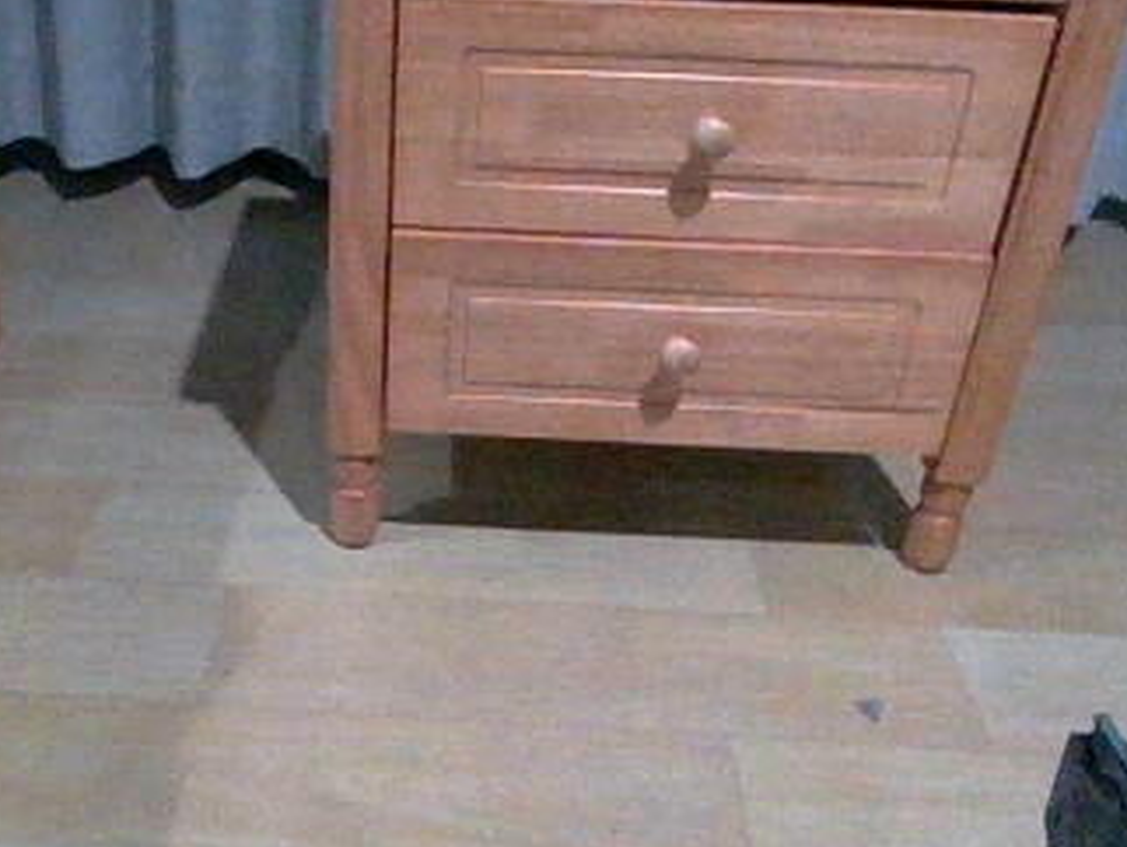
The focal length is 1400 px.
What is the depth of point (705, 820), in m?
0.770
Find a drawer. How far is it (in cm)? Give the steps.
Pixel: (593, 117)
Edge pixels: (395, 105), (1028, 135)
Size in the image = sqrt((1028 - 395)^2 + (135 - 105)^2) = 634 px
Actual size: about 36.8 cm
Distance = focal length * actual size / size in the image = 1400 * 36.8 / 634 = 81.3 cm
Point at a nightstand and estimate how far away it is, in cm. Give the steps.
Pixel: (726, 71)
Edge pixels: (334, 142), (1082, 174)
Size in the image = sqrt((1082 - 334)^2 + (174 - 142)^2) = 749 px
Actual size: about 43.7 cm
Distance = focal length * actual size / size in the image = 1400 * 43.7 / 749 = 81.7 cm
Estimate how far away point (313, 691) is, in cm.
86.1
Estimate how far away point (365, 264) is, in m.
0.869
